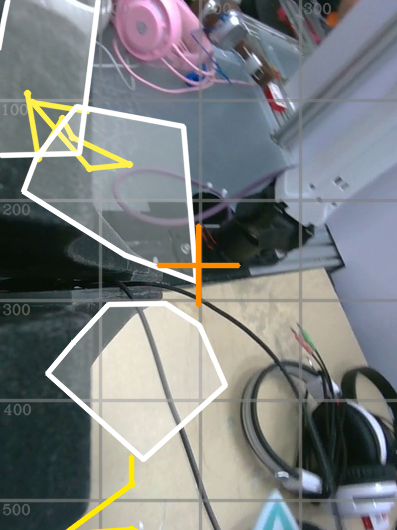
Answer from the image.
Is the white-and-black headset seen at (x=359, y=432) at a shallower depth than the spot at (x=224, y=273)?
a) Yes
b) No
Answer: a
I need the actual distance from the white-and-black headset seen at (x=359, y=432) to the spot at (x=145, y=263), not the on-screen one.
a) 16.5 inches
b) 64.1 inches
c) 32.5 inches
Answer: a
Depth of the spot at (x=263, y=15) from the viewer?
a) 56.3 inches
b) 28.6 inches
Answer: a
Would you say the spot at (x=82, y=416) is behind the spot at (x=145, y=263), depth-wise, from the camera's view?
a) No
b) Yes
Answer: a
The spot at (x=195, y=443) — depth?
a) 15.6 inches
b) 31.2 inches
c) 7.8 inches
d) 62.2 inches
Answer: a
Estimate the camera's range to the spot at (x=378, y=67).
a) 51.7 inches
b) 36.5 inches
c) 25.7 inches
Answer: c
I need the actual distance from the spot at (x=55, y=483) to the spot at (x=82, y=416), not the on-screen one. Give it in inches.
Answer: 0.2 inches
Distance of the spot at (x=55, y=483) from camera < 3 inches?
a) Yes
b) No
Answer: a
